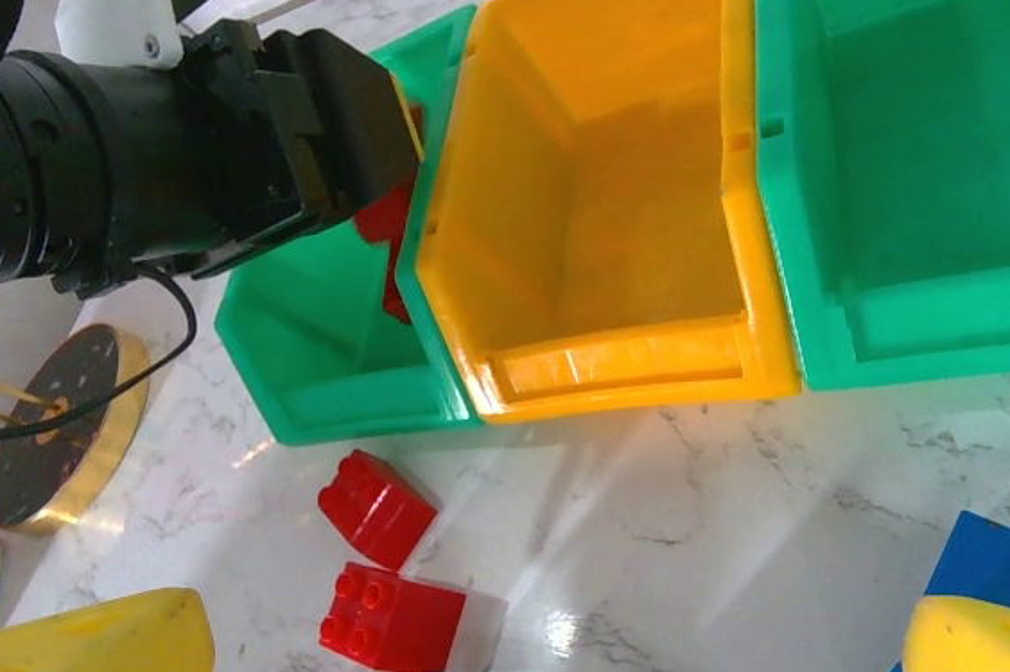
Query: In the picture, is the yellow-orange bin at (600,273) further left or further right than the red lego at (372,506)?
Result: right
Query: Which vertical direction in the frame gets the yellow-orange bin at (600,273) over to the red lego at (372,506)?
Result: down
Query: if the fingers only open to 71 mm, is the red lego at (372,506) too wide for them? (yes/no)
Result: no
